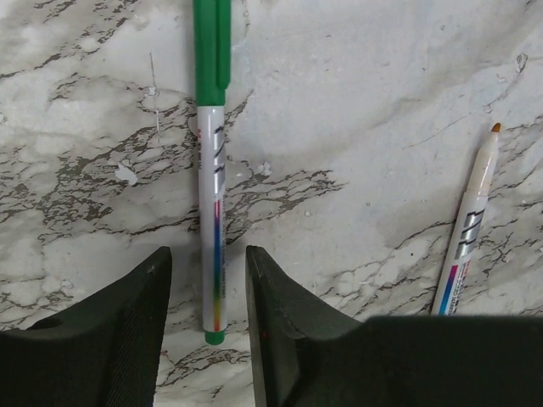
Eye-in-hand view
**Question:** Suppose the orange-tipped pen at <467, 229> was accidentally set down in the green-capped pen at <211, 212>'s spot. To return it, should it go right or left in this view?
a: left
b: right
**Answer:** b

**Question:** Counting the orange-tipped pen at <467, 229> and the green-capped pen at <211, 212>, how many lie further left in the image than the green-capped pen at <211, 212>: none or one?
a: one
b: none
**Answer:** b

